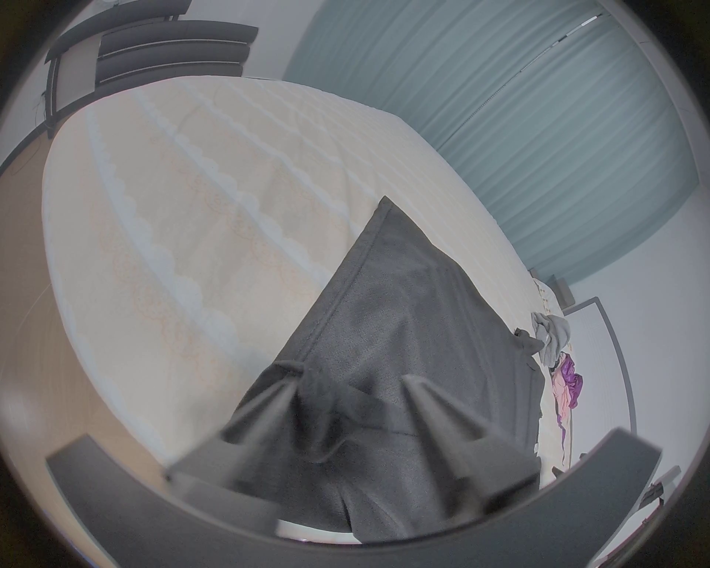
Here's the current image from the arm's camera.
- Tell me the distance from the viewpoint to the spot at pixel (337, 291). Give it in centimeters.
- 14.4 cm.
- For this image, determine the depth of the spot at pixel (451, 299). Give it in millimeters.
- 228 mm.
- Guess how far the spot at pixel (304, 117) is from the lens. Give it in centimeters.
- 26.2 cm.
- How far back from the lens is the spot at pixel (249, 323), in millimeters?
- 105 mm.
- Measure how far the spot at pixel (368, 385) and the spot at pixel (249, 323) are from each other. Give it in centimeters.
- 8.7 cm.
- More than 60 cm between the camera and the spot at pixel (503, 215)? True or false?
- True.
